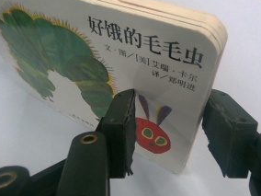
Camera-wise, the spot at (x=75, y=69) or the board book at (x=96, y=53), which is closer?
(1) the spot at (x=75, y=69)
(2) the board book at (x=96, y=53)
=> 2
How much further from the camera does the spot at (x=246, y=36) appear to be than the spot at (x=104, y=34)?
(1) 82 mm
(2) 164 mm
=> 2
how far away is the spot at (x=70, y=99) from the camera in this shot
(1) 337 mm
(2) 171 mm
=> 2
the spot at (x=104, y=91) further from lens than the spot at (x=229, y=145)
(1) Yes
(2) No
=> 1
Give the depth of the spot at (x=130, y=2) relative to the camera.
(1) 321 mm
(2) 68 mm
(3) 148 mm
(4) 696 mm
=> 2
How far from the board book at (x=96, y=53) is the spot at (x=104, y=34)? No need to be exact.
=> 13 mm
